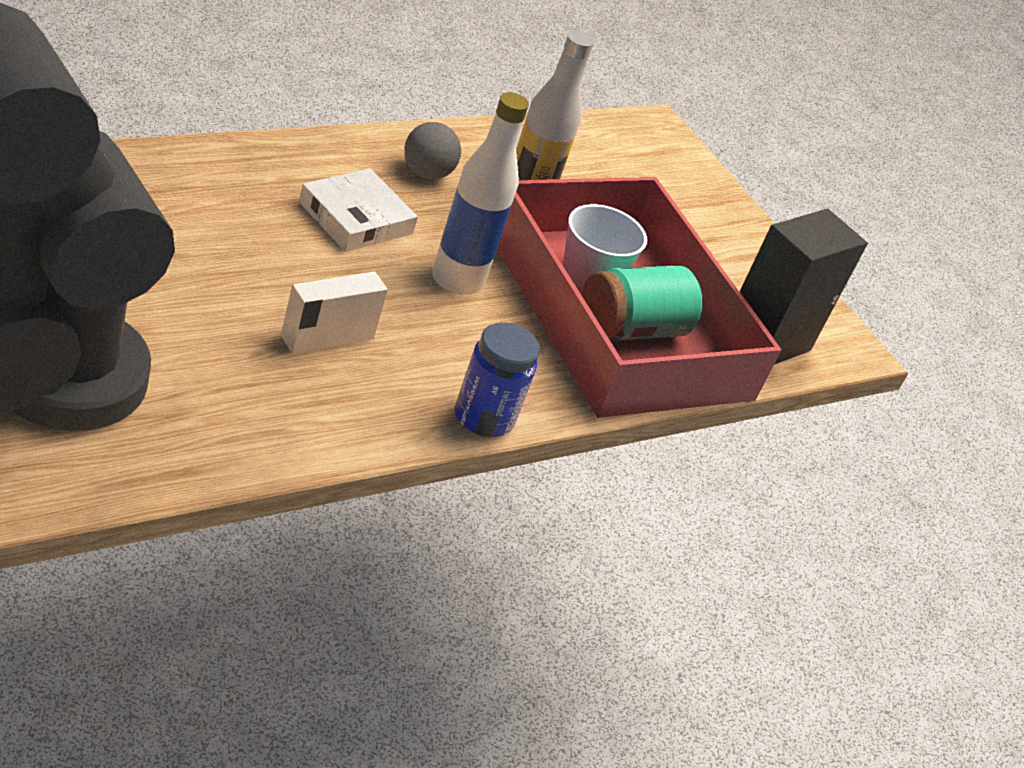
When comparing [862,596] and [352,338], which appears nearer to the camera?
[352,338]

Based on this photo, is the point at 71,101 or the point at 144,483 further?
the point at 144,483

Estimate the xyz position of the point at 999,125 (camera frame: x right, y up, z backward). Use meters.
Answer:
(1.236, 0.655, -3.927)

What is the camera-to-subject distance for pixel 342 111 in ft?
10.38

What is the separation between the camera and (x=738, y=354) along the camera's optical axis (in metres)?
1.61

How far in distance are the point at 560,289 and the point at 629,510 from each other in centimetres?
96.0

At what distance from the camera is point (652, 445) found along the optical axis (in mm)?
2665

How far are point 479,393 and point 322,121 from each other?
1.75 meters

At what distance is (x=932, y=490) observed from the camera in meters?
2.78

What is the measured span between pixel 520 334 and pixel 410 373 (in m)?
0.14

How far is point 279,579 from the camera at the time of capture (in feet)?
7.32

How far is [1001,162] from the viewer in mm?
3782

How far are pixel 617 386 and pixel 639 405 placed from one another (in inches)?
1.96

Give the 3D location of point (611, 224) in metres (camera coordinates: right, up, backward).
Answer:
(0.112, 0.180, -1.744)

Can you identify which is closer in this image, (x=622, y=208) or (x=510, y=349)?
(x=510, y=349)

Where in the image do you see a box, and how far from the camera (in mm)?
[333, 312], 1522 mm

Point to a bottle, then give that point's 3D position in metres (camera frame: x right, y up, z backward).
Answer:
[481,203], at (-0.031, 0.186, -1.597)

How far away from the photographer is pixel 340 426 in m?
1.48

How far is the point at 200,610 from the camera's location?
7.064 ft
